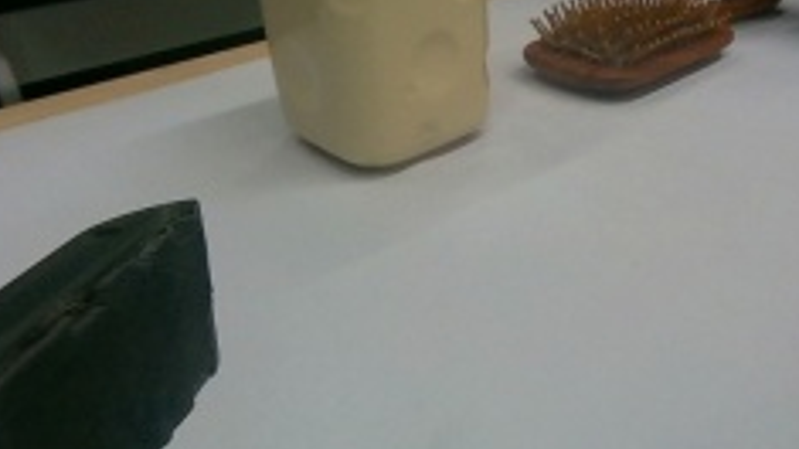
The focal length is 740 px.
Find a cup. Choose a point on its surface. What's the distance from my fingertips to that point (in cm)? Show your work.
Where the fingertips would meet: pixel (572, 218), depth ≈ 11.2 cm
Cup: pixel (372, 15), depth ≈ 29.5 cm
Forward = object depth − fingertip depth = 29.5 − 11.2 = 18.3 cm
Right of the fingertips ≈ -6.4 cm
Down from the fingertips ≈ -7.8 cm
Total distance = √(forward² + right² + down²) = √(18.3² + (-6.4)² + (-7.8)²) = 20.9 cm
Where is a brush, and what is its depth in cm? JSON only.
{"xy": [627, 35], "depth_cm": 42.4}
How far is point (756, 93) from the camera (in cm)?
40.9
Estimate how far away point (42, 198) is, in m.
0.324
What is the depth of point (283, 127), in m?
0.386
